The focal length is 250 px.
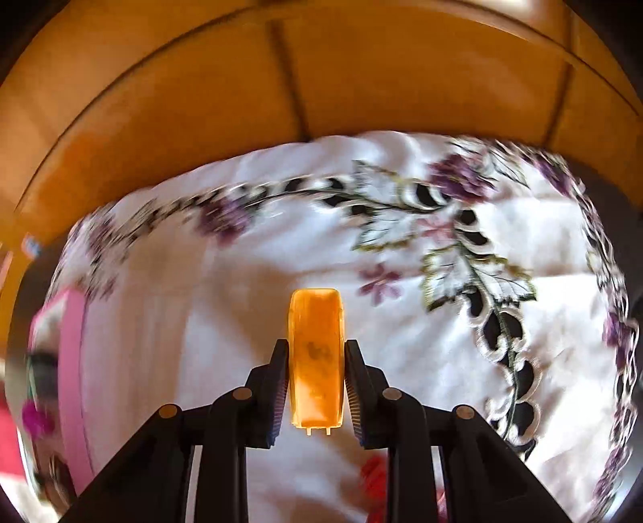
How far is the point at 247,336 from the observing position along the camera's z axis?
149 mm

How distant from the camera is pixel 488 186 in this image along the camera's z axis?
0.541ft

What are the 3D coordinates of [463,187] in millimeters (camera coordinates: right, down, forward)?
(122, -77, 168)

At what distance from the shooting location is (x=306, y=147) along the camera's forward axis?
0.221 m

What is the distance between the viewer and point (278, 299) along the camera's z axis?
15.7 cm

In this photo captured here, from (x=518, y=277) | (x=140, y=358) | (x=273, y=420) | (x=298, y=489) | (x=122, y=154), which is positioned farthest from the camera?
(x=122, y=154)

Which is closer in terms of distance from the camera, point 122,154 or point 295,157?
point 295,157

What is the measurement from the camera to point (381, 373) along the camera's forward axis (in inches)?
3.58

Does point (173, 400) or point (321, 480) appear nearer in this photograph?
point (321, 480)

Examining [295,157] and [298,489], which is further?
[295,157]

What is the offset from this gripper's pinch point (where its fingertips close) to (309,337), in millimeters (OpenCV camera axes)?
(-4, -13, -30)

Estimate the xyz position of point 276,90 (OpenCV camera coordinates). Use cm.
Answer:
(-4.3, -20.8, 21.0)

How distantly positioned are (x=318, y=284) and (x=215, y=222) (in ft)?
0.356

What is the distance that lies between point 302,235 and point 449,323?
0.115 m

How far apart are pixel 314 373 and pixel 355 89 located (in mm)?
276

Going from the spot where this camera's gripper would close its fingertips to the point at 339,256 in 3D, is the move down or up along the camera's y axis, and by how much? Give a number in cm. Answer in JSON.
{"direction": "up", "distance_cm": 5.3}

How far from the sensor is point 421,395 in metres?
0.119

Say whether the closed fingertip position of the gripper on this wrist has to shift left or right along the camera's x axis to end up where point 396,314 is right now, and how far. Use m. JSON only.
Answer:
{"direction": "right", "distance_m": 0.047}

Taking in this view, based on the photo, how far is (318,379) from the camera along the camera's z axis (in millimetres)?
94

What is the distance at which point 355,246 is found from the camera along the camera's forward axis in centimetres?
16.3

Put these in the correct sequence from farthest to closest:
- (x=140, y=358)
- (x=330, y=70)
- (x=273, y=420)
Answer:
(x=330, y=70) > (x=140, y=358) > (x=273, y=420)

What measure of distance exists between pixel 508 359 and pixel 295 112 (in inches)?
12.15

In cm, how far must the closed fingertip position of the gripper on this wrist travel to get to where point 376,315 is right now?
4.1

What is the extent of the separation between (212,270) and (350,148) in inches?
6.39

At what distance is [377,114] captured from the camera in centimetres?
23.7

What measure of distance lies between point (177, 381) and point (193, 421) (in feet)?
0.323

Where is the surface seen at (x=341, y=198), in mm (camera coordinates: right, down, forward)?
(20, -64, 182)
